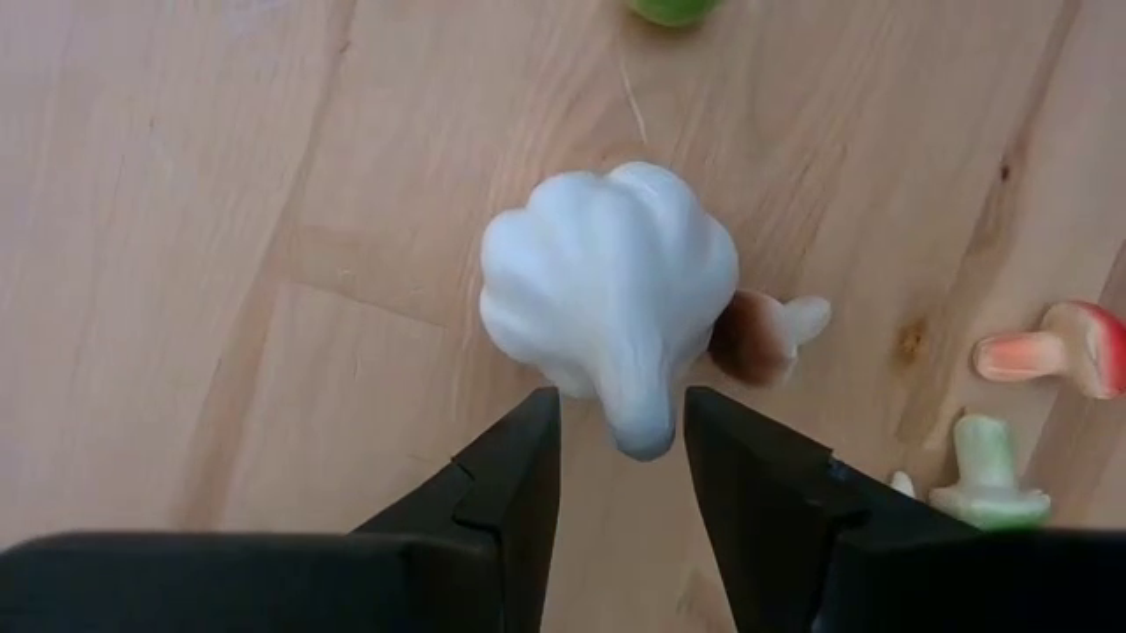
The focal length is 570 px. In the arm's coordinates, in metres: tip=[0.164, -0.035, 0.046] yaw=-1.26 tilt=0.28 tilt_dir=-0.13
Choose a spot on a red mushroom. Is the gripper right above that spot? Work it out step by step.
Red mushroom: at (1077, 345)
Going straight down, the gripper lands at: (620, 421)
Offset right in the image ≈ 0.136 m
Offset up in the image ≈ 0.007 m
Image right, in the arm's axes = (cos(yaw), sin(yaw)) = (cos(-1.26), sin(-1.26)) = (0.306, -0.952)
Image up, in the arm's axes = (-sin(yaw), cos(yaw)) = (0.952, 0.306)
Move = offset right × image right + offset up × image up = 0.136 × (0.306, -0.952) + 0.007 × (0.952, 0.306) = (0.048, -0.127) m
New position = tip + move = (0.164, -0.035) + (0.048, -0.127) = (0.212, -0.162) m
Length of the move = √(0.048² + (-0.127)²) = 0.136 m
Lined up (within 0.02 m)? 0.136 ≥ 0.02, so no
